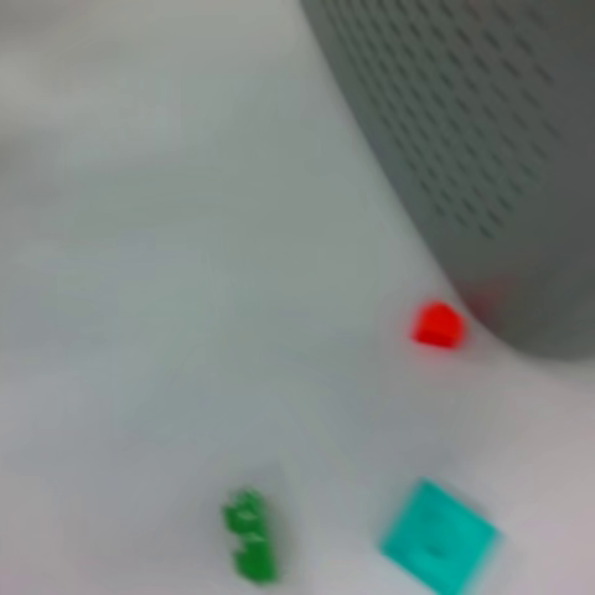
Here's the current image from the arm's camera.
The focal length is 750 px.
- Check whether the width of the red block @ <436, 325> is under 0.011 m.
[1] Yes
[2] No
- 2
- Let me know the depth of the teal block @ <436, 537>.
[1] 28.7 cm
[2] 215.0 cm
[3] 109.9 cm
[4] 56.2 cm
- 1
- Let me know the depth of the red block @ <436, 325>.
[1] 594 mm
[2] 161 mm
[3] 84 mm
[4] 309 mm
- 4
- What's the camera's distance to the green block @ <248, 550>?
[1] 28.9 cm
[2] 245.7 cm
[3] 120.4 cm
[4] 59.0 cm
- 1
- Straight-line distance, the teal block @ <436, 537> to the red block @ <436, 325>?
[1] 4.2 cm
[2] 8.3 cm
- 2
